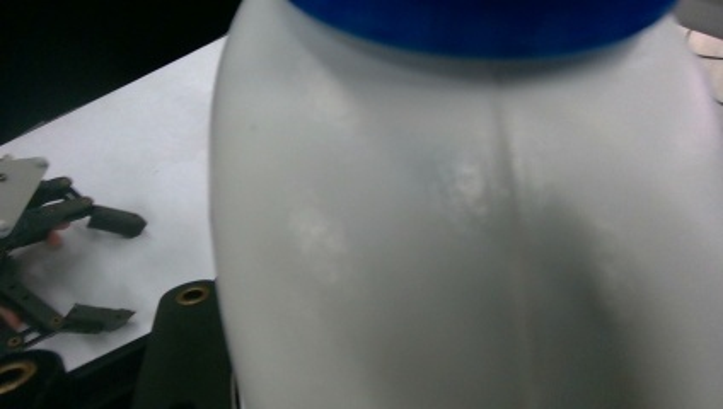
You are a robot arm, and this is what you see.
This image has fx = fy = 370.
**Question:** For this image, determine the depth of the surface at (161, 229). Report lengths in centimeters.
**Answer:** It's 33.8 centimeters away.

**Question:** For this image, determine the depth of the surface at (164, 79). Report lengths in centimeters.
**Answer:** It's 46.1 centimeters away.

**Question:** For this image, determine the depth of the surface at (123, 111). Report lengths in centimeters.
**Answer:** It's 42.6 centimeters away.

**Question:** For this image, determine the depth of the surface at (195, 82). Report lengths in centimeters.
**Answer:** It's 45.8 centimeters away.

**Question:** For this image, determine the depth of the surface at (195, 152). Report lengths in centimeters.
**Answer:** It's 39.1 centimeters away.

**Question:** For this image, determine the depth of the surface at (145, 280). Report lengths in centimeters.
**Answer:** It's 30.9 centimeters away.

